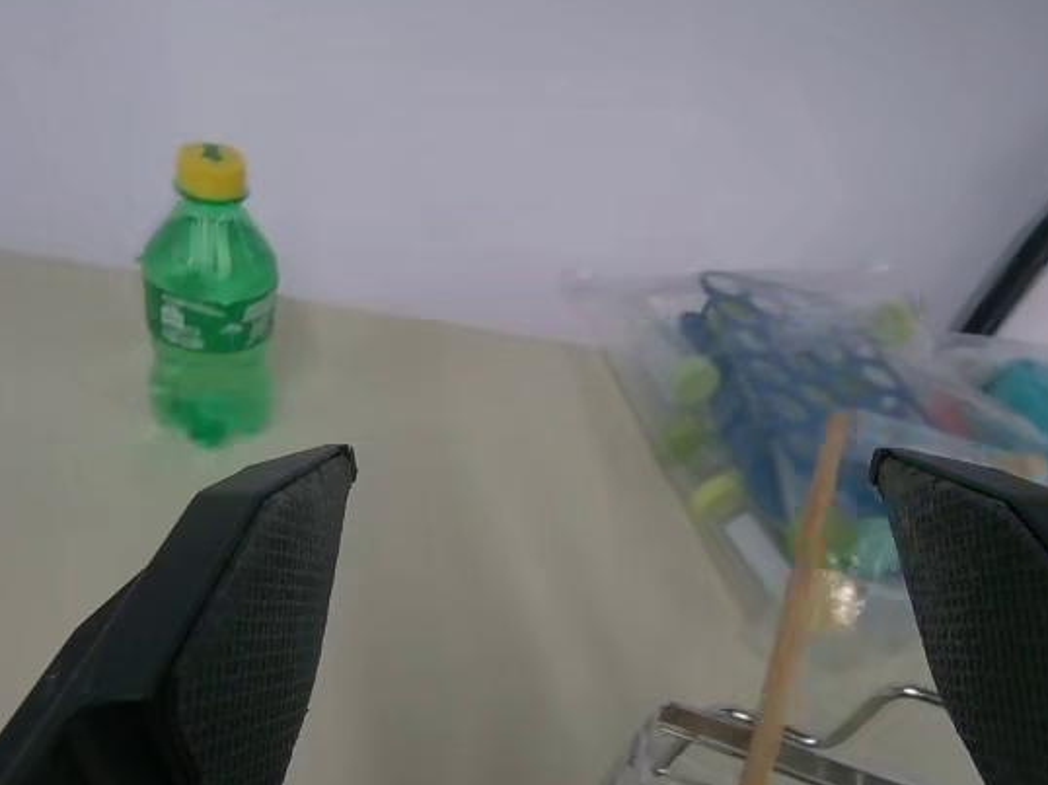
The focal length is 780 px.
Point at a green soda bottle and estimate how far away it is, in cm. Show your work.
Pixel: (209, 299)
Endpoints: (145, 295), (275, 295)
Size in pixels = 275 - 145 = 130 px
True size ≈ 6.1 cm
Distance = focal length · true size / size in pixels = 780 · 6.1 / 130 = 36.6 cm
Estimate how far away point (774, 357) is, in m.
0.500
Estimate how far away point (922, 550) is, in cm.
9.2
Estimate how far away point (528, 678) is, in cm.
36.5
